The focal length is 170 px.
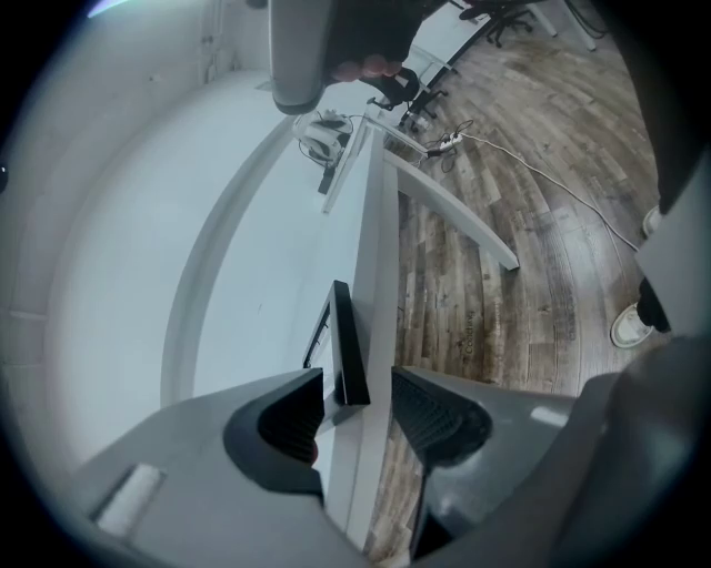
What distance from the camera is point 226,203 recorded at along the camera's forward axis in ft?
3.15

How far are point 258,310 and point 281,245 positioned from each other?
46.1cm

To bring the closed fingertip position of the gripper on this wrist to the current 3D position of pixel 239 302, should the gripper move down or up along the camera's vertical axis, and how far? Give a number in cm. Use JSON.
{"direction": "down", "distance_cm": 5.2}

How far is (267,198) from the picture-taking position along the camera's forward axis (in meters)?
1.11

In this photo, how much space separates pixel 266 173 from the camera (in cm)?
113.9

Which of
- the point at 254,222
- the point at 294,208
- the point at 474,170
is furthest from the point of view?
the point at 294,208

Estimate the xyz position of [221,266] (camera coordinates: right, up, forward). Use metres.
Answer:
(-0.859, 0.118, 0.896)

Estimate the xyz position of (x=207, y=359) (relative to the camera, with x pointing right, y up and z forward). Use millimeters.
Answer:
(-884, -444, 747)

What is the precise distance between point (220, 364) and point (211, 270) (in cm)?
58.3

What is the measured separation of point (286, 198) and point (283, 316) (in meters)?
0.91

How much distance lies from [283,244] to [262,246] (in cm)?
14.5

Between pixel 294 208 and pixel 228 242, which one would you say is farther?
pixel 294 208

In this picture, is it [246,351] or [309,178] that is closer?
[246,351]

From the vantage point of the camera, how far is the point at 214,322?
81.8 centimetres

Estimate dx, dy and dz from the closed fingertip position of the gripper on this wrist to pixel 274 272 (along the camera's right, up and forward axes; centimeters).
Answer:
(-54.6, 13.8, 92.7)

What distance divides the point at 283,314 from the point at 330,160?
1.13 meters

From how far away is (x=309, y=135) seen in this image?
0.86 metres

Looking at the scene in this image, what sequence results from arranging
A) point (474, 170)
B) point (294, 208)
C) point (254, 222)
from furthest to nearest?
point (294, 208), point (254, 222), point (474, 170)

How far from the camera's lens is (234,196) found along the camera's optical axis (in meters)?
1.00

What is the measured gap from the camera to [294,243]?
1.13 metres

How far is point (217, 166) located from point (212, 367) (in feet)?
4.49

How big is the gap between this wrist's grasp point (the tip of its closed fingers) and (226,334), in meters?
1.09

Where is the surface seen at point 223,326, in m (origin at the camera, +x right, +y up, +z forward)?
(-0.795, -0.249, 0.836)

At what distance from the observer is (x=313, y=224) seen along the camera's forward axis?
48.27 inches

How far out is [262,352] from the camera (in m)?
0.90

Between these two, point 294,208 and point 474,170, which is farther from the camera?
point 294,208

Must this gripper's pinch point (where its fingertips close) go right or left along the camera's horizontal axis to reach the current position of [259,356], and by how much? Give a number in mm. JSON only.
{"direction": "left", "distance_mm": 596}
